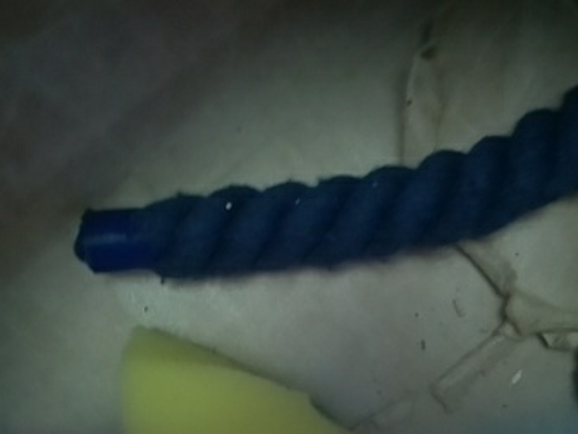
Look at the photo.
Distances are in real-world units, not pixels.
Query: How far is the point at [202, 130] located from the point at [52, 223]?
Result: 4 centimeters
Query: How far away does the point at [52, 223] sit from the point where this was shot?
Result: 11 centimeters
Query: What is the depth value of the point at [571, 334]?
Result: 12 centimeters
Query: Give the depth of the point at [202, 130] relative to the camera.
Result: 12 centimeters
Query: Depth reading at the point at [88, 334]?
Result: 12 centimeters
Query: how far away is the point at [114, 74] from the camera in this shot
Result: 11 centimeters
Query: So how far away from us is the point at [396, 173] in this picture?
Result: 11 centimeters
